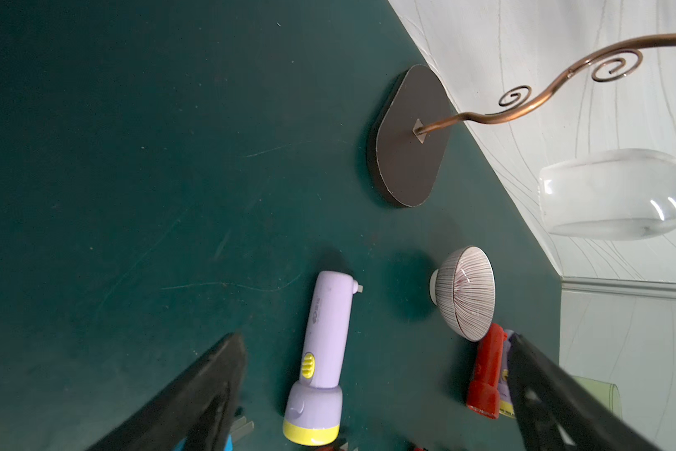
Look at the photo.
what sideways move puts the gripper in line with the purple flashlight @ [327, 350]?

left: 0.041 m

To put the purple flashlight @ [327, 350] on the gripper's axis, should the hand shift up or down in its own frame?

down

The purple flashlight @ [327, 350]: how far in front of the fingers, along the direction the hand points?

0.091 m

